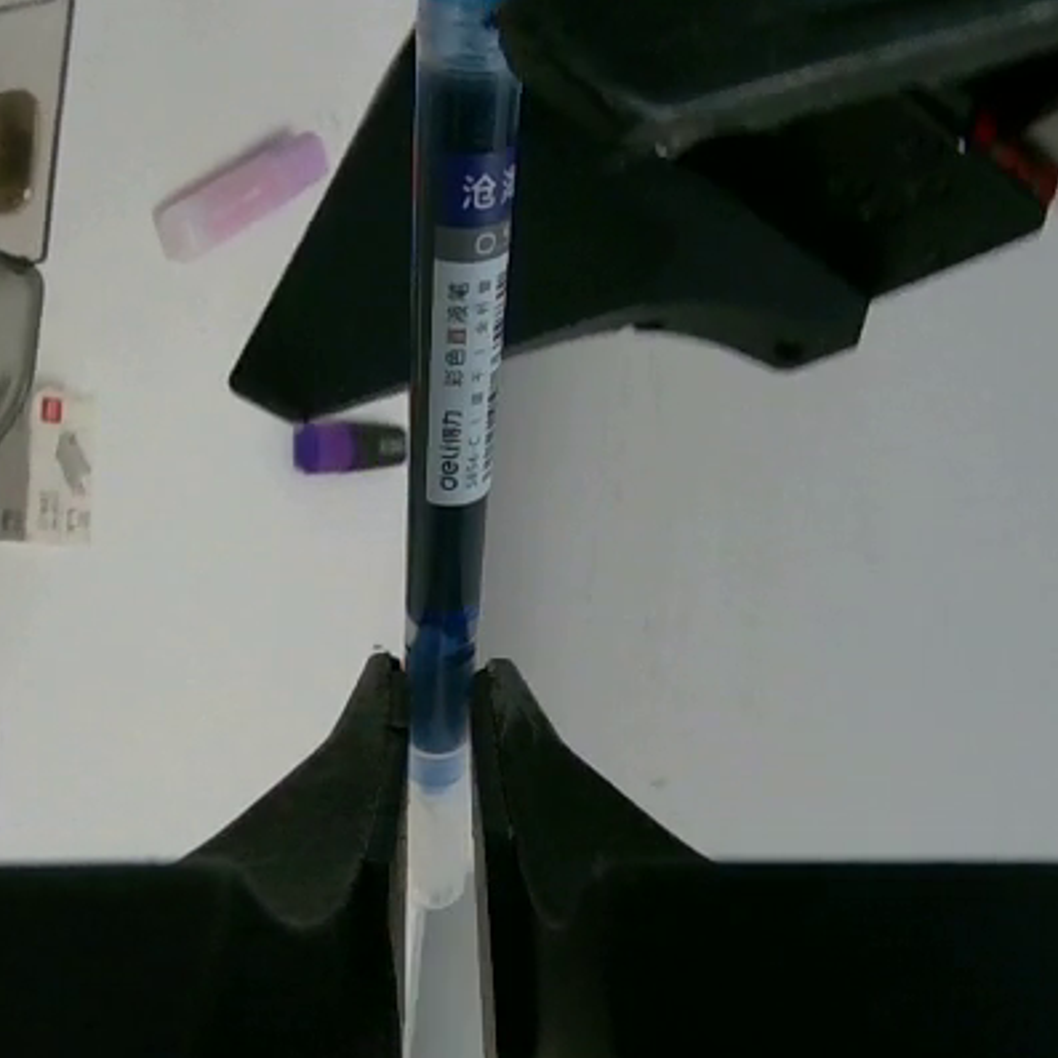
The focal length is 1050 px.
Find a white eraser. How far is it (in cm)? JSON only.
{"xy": [43, 467], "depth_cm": 35.8}
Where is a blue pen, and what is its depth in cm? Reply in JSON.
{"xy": [470, 91], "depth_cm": 9.0}
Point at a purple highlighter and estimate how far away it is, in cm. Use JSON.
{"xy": [326, 446], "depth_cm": 52.8}
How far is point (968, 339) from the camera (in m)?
0.69
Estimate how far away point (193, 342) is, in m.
0.45
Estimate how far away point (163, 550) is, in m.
0.44
